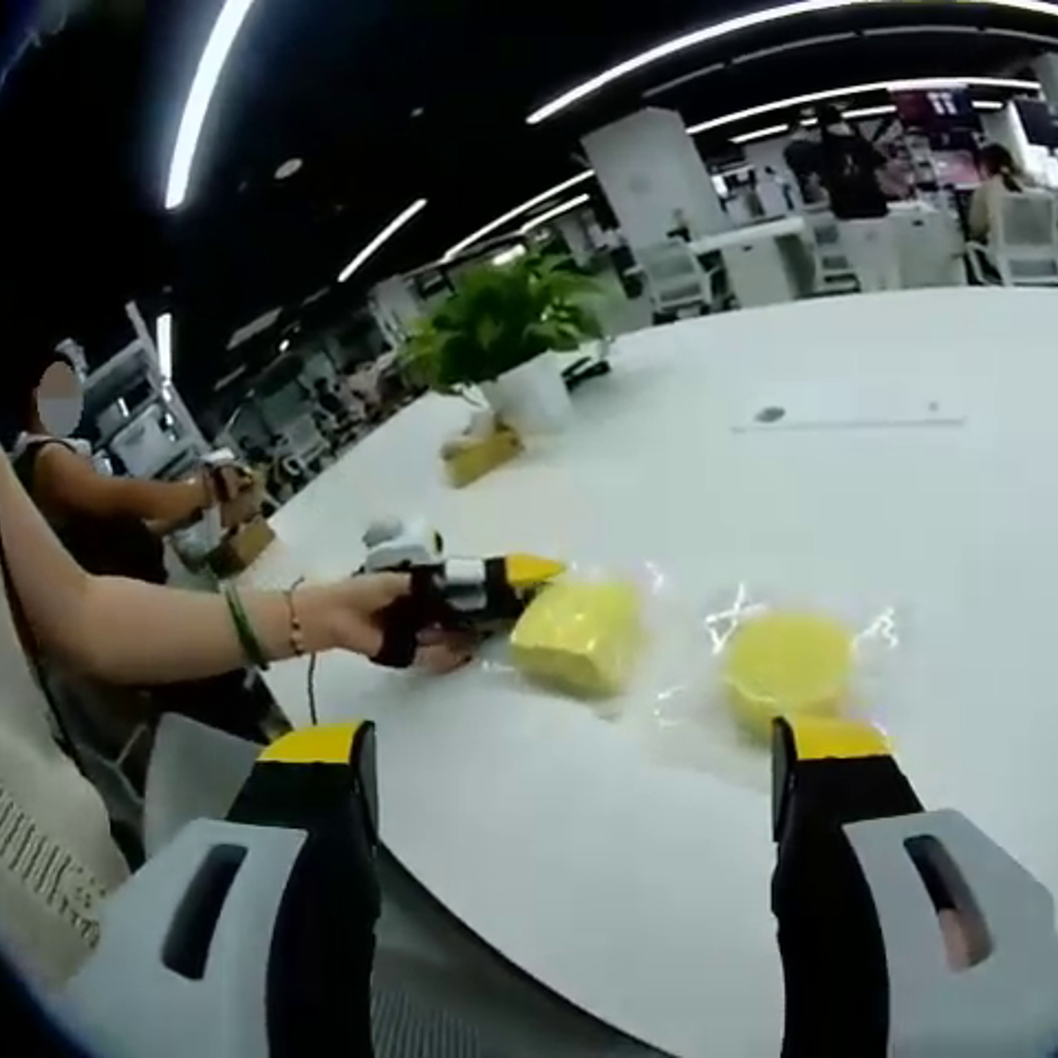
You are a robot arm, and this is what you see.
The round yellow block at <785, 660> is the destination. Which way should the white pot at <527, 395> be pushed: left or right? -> right
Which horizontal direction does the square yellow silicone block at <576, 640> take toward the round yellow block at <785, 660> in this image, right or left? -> right
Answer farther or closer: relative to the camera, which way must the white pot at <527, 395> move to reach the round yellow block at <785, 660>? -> closer
